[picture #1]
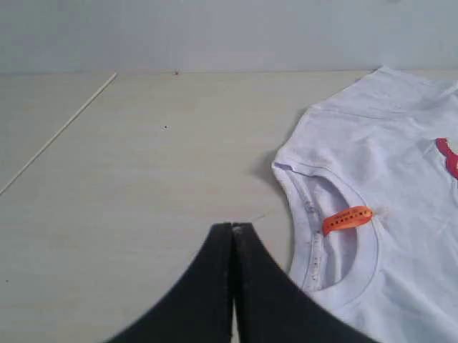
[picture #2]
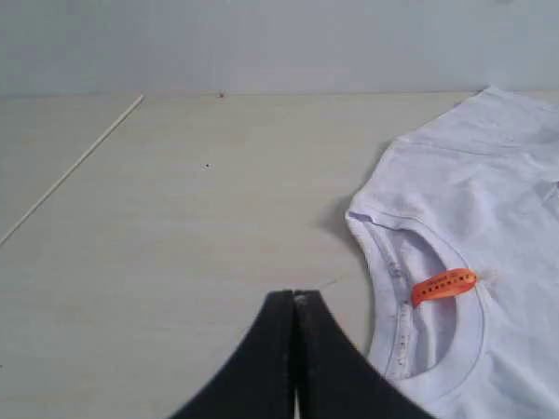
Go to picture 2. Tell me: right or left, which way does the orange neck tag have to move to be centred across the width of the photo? left
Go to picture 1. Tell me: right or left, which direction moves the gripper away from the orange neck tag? left
